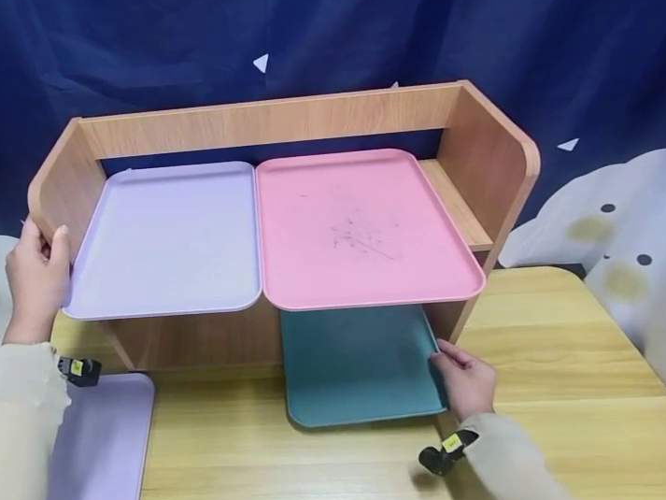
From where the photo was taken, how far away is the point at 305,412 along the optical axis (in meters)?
0.61

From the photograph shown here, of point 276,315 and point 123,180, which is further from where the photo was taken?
point 276,315

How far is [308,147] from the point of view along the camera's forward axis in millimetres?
630

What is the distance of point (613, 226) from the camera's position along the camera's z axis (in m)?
0.83

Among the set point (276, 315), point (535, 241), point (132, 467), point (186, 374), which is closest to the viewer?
point (132, 467)

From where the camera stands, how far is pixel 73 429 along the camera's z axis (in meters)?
0.57

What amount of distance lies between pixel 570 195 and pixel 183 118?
0.60 meters

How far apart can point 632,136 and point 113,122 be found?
700 mm

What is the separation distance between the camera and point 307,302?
44.7 cm

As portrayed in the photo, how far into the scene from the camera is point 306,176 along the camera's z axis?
2.035ft

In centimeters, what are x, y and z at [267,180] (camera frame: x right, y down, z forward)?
(-9.1, -10.8, 60.9)

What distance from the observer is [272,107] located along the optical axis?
0.56m

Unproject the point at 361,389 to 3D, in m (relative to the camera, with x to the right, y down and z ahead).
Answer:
(0.038, 0.215, 0.621)

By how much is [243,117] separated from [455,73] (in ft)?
0.88

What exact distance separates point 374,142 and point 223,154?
0.697 ft

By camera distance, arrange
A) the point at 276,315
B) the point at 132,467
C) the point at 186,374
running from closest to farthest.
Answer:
the point at 132,467, the point at 186,374, the point at 276,315

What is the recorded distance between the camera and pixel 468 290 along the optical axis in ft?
1.55

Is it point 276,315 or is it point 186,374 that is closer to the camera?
point 186,374

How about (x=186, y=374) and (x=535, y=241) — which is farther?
(x=535, y=241)

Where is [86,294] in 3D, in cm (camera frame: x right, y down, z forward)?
(-26.6, 5.4, 43.4)

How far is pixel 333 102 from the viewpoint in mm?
565

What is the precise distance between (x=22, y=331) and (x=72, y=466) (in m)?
0.29

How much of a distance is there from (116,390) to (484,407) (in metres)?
0.51
